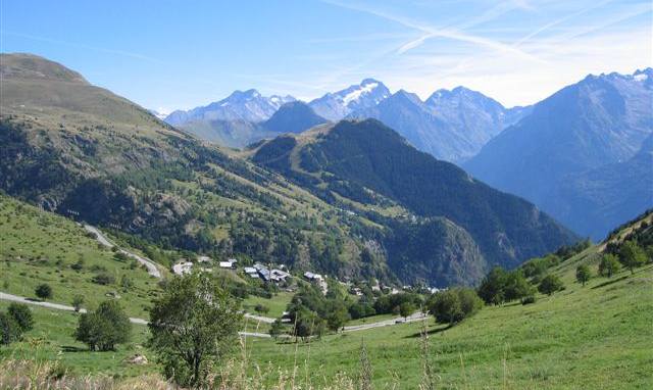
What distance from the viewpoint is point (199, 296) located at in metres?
30.2

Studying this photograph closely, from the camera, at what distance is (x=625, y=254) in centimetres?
6881

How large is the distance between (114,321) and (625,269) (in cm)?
8041

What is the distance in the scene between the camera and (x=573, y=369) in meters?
25.7

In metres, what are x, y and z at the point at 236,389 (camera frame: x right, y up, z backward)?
(-1.48, -3.18, -7.63)

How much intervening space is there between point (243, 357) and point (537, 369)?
24.9 metres

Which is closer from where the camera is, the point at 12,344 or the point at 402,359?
the point at 402,359

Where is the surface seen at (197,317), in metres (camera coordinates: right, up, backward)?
(-8.12, -7.67, -29.31)

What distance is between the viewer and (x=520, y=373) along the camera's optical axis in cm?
2706

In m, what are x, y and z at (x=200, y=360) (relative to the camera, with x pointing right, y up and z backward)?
(-7.56, -9.94, -27.92)

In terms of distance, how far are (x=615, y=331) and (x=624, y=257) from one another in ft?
141

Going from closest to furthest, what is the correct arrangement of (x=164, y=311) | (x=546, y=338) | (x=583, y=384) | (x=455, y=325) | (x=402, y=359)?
(x=583, y=384) < (x=164, y=311) < (x=546, y=338) < (x=402, y=359) < (x=455, y=325)

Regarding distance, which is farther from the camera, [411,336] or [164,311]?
[411,336]

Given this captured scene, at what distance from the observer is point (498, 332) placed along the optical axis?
149 ft

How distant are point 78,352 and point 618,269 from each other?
260ft

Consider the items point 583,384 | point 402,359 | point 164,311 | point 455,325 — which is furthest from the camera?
point 455,325

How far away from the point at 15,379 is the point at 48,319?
83858 millimetres

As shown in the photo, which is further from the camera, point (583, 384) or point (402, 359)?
point (402, 359)

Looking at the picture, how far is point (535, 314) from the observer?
51281mm

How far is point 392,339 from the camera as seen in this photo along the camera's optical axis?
6166 cm

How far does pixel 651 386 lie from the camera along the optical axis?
19.1 m

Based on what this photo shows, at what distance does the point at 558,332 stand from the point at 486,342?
6145mm

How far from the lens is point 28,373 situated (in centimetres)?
745
